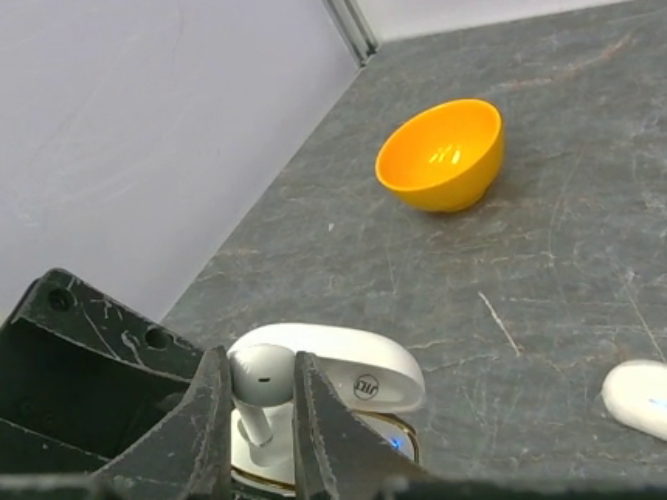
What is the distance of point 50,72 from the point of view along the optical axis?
2.058 ft

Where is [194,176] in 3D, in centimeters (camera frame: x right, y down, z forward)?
(-17.8, -9.4, 76.7)

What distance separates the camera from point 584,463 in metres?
0.350

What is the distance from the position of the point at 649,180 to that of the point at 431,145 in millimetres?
181

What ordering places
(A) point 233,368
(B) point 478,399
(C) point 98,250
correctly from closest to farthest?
(A) point 233,368, (B) point 478,399, (C) point 98,250

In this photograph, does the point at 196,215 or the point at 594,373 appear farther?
the point at 196,215

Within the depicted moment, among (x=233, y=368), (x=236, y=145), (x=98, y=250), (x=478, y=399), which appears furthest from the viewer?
(x=236, y=145)

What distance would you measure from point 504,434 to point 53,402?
292 millimetres

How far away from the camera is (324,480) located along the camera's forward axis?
0.074 meters

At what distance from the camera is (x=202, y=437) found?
0.090m

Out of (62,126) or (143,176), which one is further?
(143,176)

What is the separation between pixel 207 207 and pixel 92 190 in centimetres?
15.6

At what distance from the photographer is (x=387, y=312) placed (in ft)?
1.665

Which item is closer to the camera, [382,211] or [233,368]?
[233,368]

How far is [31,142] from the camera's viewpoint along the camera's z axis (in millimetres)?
622

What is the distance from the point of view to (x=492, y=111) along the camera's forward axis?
523 mm

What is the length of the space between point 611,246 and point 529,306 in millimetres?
71

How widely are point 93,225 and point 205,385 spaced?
0.622 meters

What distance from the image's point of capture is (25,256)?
24.86 inches

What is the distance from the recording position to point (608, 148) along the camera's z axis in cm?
51.2

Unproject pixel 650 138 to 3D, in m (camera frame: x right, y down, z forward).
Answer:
(0.245, -0.085, 0.497)

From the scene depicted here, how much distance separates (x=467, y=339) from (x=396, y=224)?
0.537 feet

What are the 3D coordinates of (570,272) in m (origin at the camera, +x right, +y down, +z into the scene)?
(0.167, 0.017, 0.446)
